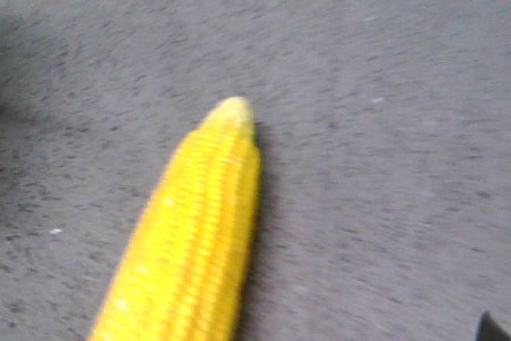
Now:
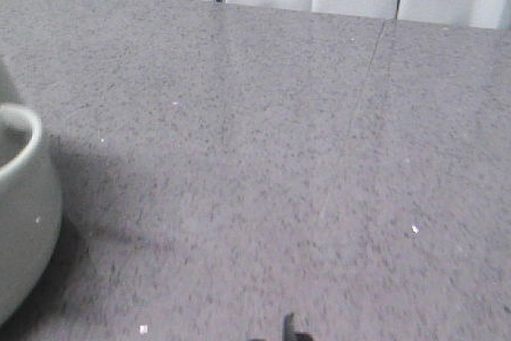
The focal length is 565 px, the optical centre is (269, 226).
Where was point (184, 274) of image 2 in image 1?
[104, 163]
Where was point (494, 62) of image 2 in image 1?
out of view
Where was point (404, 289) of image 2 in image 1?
[364, 173]
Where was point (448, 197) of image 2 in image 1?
[417, 62]
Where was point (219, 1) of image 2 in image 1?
out of view
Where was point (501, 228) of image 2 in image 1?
[476, 97]
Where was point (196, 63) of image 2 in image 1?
out of view
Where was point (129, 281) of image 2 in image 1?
[36, 173]
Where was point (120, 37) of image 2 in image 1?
out of view
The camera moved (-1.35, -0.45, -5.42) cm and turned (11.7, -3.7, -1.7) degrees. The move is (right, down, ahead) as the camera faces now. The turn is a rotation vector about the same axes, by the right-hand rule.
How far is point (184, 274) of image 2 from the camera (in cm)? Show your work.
In image 1: (104, 163)
Lens distortion: small
With the camera's turn undone = (104, 163) rotated by (-11.7, 3.7, 1.7) degrees = (144, 275)
Parallax in x = 144 - 184 = -40 px
Pixels from centre = 144 - 269 = -125 px
Depth = (focal length * move right - pixels from centre * move ahead) / parallax = (565 * (-1.35) - (-125) * (-5.42)) / (-40) = (-762.75 - 677.5) / (-40) = -1440.25 / (-40) = 36.0 cm
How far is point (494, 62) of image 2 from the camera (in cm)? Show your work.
In image 1: out of view, so can't triangulate
Estimated depth ≈ 53.7 cm
